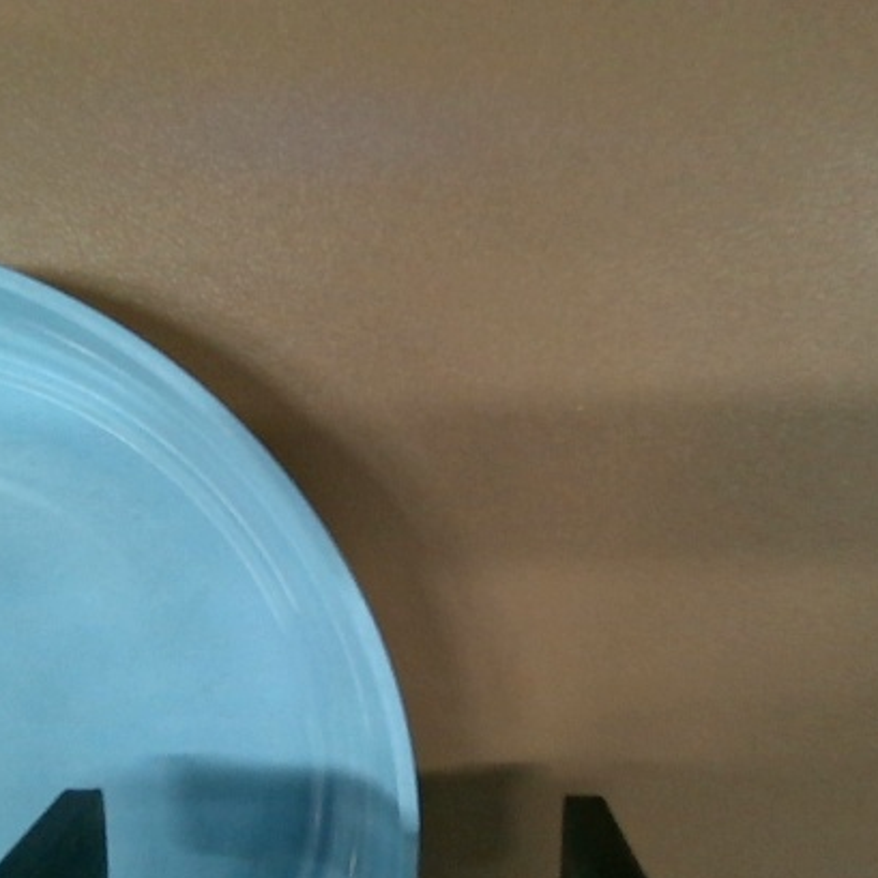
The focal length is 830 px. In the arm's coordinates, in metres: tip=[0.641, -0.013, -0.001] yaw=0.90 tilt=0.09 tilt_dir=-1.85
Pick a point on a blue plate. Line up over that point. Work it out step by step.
Blue plate: pixel (11, 576)
Where the gripper would land: (341, 818)
Offset right in the picture ≈ -0.061 m
Offset up in the picture ≈ 0.050 m
Picture right, in the arm's axes = (cos(yaw), sin(yaw)) = (cos(0.90), sin(0.90)) = (0.622, 0.783)
Picture up, in the arm's axes = (-sin(yaw), cos(yaw)) = (-0.783, 0.622)
Move = offset right · picture right + offset up · picture up = -0.061 · (0.622, 0.783) + 0.050 · (-0.783, 0.622) = (-0.077, -0.017) m
Target = tip + move = (0.641, -0.013) + (-0.077, -0.017) = (0.564, -0.030) m
Distance to move = √((-0.077)² + (-0.017)²) = 0.079 m
Lined up before moving (within 0.02 m)? 0.079 ≥ 0.02, so no
